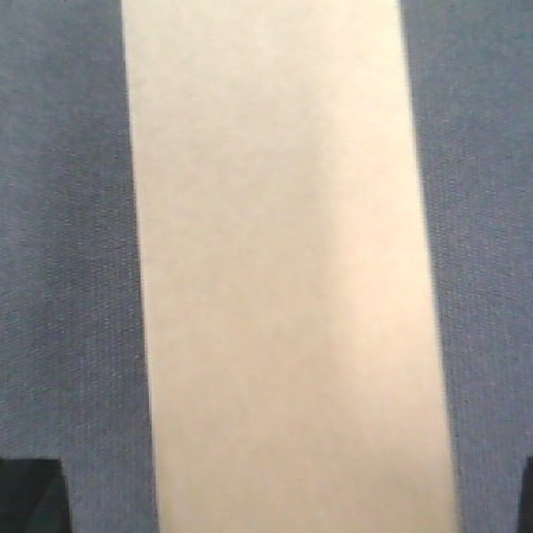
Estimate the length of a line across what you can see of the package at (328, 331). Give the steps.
Actual span ≈ 5.1 cm
Edge pixels: (147, 344), (435, 324)
Span in the image = √((435 - 147)² + (344 - 324)²) = 289 px
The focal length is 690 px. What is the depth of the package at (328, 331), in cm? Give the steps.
Depth = focal length × actual span / span in the image = 690 × 5.1 / 289 = 12.2 cm
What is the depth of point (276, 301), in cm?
12.1
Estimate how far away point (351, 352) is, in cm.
12.0
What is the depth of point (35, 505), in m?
0.099
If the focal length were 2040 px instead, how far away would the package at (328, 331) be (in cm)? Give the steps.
Depth = focal length × actual span / span in the image = 2040 × 5.1 / 289 = 36.0 cm
